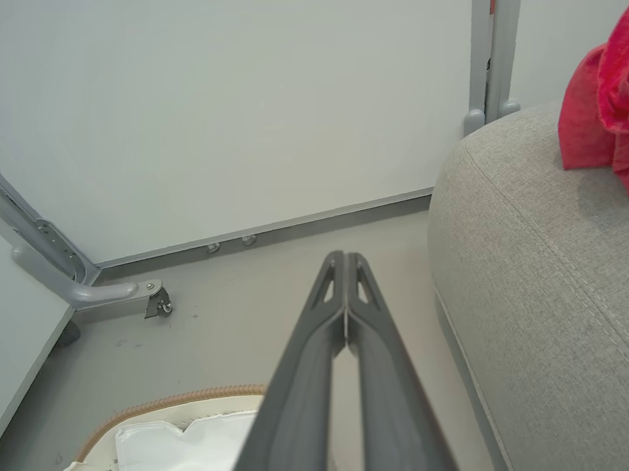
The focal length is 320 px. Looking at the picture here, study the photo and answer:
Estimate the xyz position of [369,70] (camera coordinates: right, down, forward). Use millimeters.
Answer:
(99, -293, 563)

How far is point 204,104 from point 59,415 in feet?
2.181

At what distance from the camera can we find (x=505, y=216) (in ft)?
0.897

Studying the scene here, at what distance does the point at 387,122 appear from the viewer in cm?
62.4

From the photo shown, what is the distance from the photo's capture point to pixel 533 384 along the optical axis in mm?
222

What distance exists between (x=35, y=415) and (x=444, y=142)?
1.003 metres

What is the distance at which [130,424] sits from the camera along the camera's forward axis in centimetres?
42.7

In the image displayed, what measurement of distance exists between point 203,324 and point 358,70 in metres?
0.598

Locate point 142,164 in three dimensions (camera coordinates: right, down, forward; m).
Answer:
(-0.349, -0.145, 0.673)

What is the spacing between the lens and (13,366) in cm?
59.8

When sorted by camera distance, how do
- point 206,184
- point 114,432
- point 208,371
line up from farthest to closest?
point 206,184 → point 208,371 → point 114,432

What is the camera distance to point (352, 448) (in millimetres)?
452

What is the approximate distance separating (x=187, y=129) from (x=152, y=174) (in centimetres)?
13.6

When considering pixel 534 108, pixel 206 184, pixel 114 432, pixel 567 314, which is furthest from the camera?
pixel 206 184

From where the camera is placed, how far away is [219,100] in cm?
59.3

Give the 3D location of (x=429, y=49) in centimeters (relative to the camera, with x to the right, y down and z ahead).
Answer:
(20.0, -32.4, 54.0)

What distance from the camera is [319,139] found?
64.6 cm

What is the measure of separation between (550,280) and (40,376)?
97.5 cm

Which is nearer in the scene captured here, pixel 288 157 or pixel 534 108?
pixel 534 108

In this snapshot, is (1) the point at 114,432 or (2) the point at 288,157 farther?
(2) the point at 288,157

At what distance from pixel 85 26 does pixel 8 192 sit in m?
0.414

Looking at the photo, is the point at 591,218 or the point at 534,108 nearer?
the point at 591,218

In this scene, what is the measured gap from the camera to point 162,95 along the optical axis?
58.5 cm
